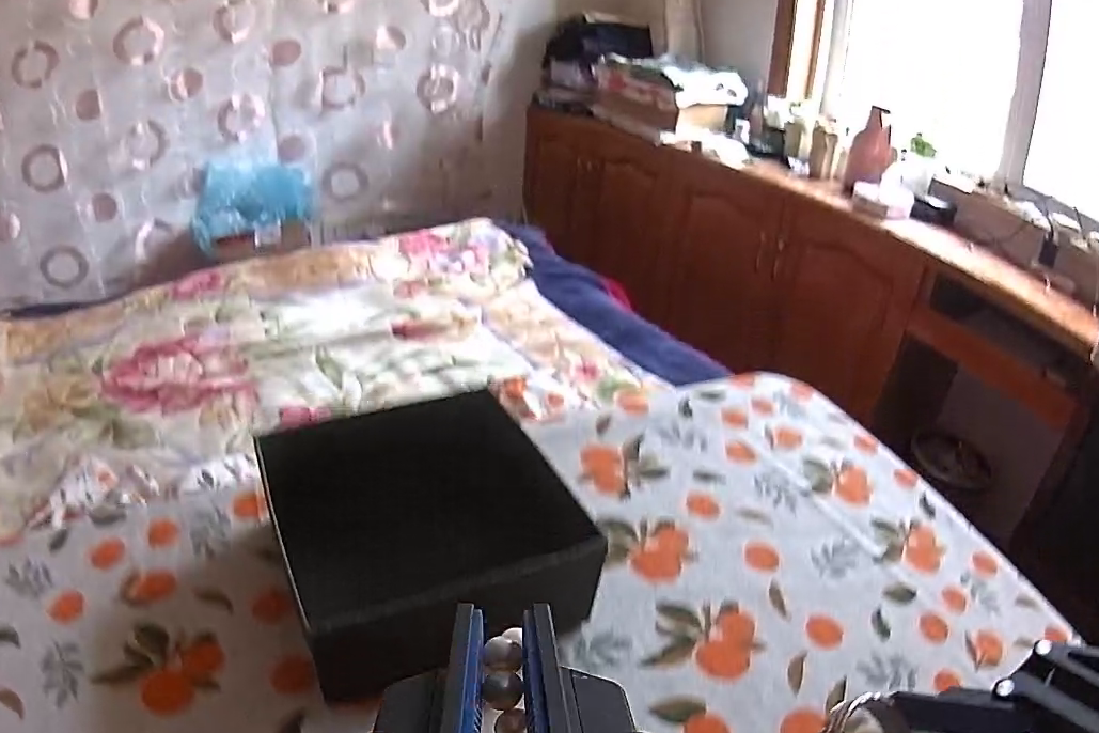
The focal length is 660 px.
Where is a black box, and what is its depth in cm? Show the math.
Position in the image: (406, 512)
Edge pixels: (288, 573), (568, 490)
Apparent size = √((568 − 288)² + (573 − 490)²) = 292 px
True size ≈ 14.0 cm
Depth = focal length × true size ÷ apparent size = 660 × 14.0 ÷ 292 = 31.6 cm
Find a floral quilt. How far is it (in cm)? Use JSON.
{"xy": [14, 425], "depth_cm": 85.2}
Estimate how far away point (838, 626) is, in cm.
30.3
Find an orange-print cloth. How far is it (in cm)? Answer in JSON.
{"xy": [62, 676], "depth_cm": 24.6}
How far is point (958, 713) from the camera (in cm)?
18.4
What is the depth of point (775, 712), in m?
0.264
